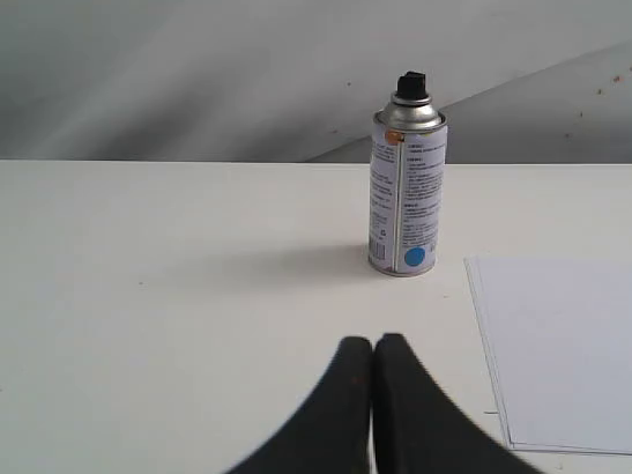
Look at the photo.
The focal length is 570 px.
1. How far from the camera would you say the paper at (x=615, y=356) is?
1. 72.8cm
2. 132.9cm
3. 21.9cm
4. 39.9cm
4. 39.9cm
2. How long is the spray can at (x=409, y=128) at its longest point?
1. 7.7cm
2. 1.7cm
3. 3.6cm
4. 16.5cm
4. 16.5cm
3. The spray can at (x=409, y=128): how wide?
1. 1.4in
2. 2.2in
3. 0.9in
2. 2.2in
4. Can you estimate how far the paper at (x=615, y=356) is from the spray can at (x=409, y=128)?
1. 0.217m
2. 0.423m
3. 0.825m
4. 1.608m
1. 0.217m
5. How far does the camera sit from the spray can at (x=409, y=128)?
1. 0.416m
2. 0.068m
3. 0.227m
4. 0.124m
1. 0.416m
